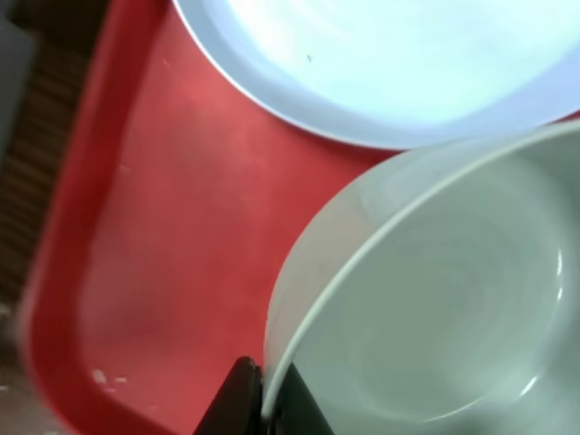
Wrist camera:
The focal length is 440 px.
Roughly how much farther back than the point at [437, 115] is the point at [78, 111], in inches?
1.2 in
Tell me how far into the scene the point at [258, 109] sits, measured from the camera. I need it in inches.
6.8 in
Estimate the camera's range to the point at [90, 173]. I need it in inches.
7.0 in
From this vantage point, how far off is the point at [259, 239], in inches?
6.8 in
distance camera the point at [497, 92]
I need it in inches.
6.1 in
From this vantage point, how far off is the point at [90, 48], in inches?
7.3 in
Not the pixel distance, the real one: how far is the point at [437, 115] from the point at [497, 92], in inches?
0.8 in
